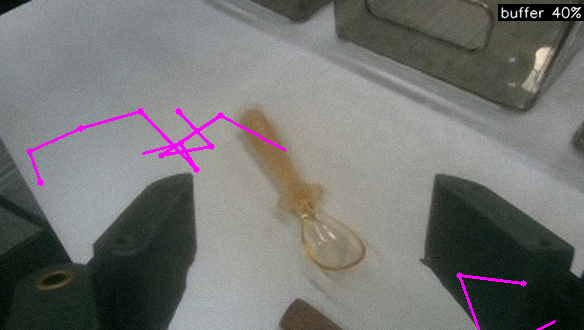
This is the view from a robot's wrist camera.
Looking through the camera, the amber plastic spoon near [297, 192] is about 22.2 cm away.
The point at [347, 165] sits 23.4 cm from the camera.
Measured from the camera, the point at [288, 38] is 32.0 cm away.
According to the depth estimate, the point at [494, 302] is 7.6 cm from the camera.
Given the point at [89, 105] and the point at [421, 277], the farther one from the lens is the point at [89, 105].
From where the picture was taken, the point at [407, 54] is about 26.8 cm away.
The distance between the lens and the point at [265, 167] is 24.2 cm.
